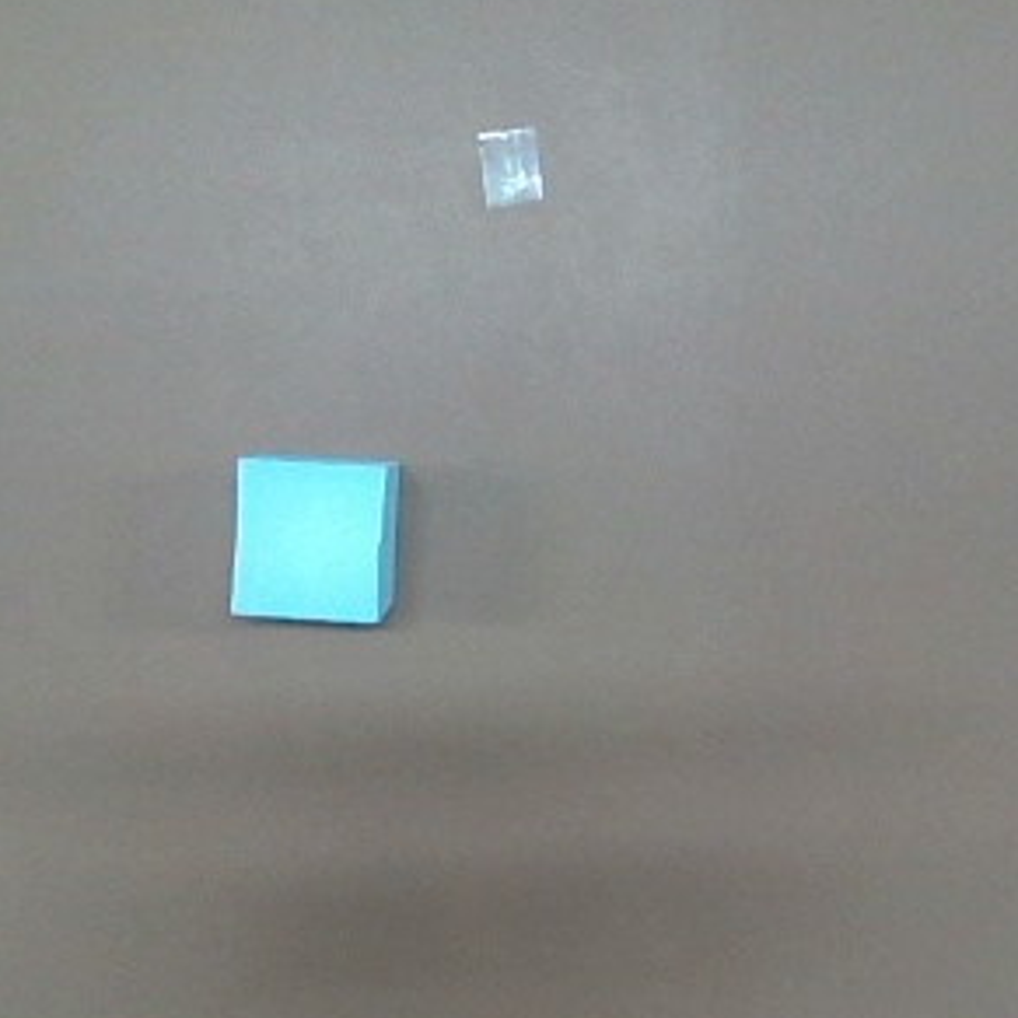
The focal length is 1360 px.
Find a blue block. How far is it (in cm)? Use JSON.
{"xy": [316, 522], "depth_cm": 53.6}
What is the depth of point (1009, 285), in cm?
57.2
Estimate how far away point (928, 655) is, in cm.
59.6
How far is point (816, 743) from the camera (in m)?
0.602
